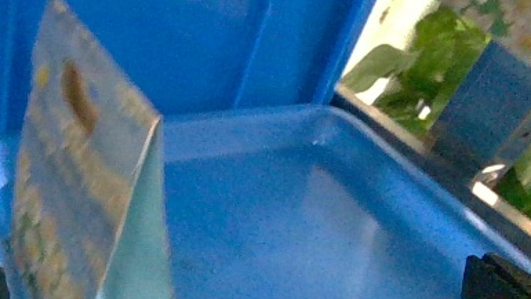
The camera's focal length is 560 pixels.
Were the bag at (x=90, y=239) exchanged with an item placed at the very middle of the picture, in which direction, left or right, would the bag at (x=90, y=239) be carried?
right
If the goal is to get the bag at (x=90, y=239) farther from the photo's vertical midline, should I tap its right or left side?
right
